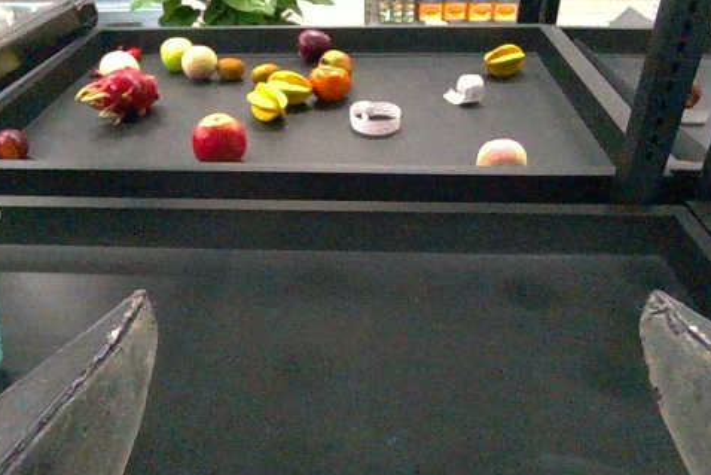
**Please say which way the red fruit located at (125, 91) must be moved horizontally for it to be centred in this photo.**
right

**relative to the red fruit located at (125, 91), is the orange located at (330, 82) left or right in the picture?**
right

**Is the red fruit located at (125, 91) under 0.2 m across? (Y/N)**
Y

